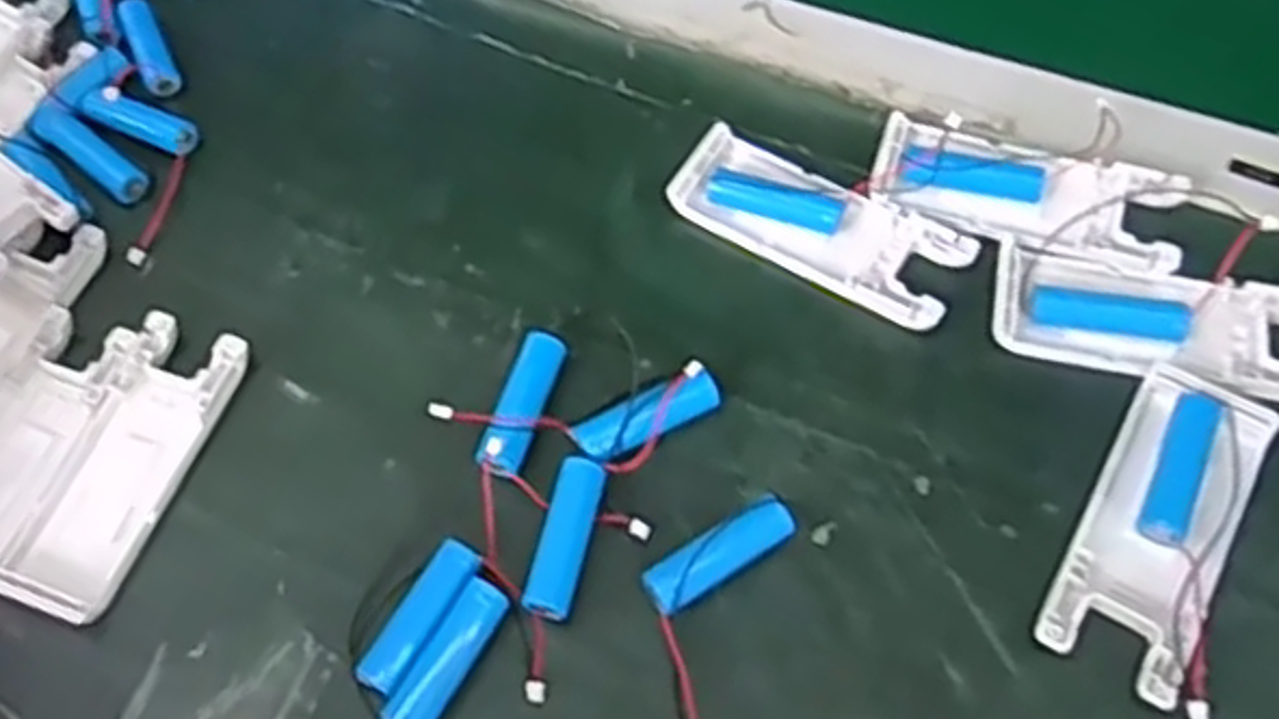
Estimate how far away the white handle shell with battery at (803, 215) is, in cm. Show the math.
Edge pixels: (673, 175), (945, 305)
Real size ≈ 11.0 cm
Size in the image = √((945 − 673)² + (305 − 175)²) = 301 px
Focal length ≈ 1250 px
Distance = focal length × real size / size in the image = 1250 × 11.0 / 301 = 45.7 cm
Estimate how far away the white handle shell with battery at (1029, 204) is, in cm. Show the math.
Edge pixels: (870, 182), (1182, 254)
Real size ≈ 11.5 cm
Size in the image = √((1182 − 870)² + (254 − 182)²) = 320 px
Distance = focal length × real size / size in the image = 1250 × 11.5 / 320 = 44.9 cm
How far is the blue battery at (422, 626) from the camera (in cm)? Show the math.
Edge pixels: (467, 545), (366, 689)
Real size ≈ 5.4 cm
Size in the image = √((467 − 366)² + (689 − 545)²) = 176 px
Distance = focal length × real size / size in the image = 1250 × 5.4 / 176 = 38.4 cm
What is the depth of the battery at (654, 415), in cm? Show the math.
Edge pixels: (578, 451), (715, 381)
Real size ≈ 5.1 cm
Size in the image = √((715 − 578)² + (451 − 381)²) = 154 px
Distance = focal length × real size / size in the image = 1250 × 5.1 / 154 = 41.4 cm
